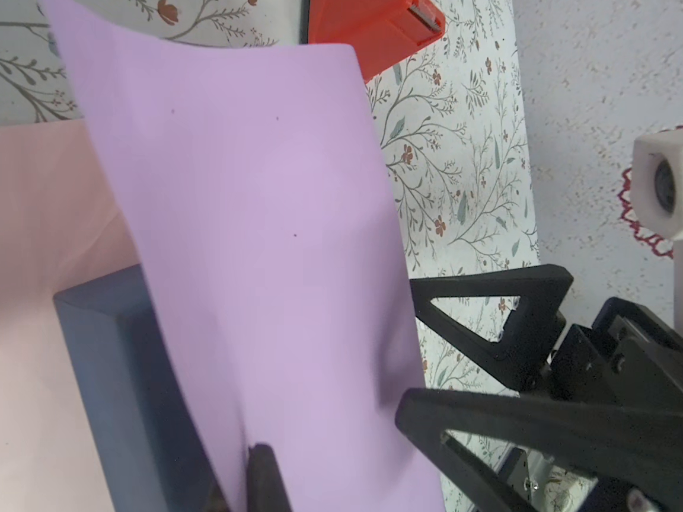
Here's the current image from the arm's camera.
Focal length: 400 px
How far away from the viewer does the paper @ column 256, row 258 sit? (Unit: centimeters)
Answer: About 10.5 centimeters from the camera.
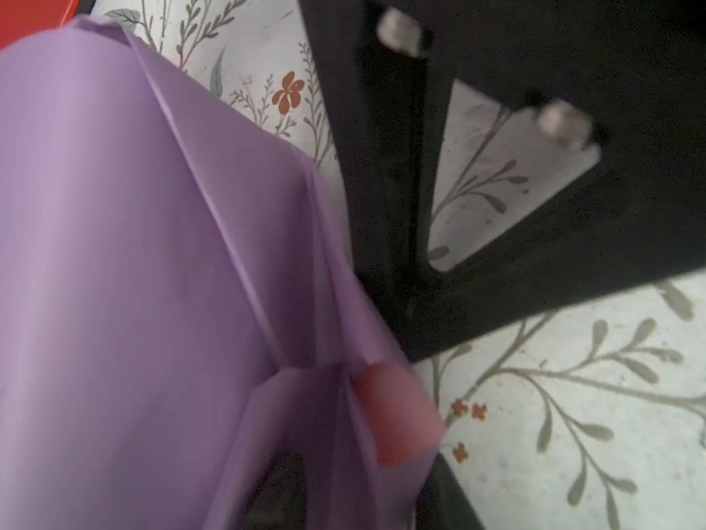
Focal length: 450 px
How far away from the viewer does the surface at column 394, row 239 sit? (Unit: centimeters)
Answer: About 8.0 centimeters from the camera.
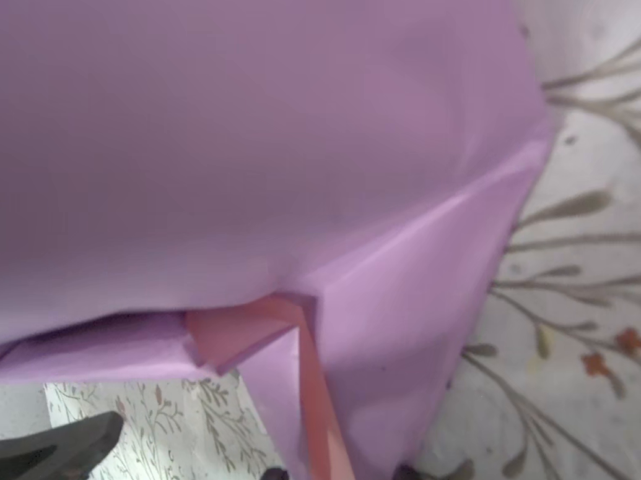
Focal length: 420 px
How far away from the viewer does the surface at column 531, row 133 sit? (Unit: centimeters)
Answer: About 6.2 centimeters from the camera.
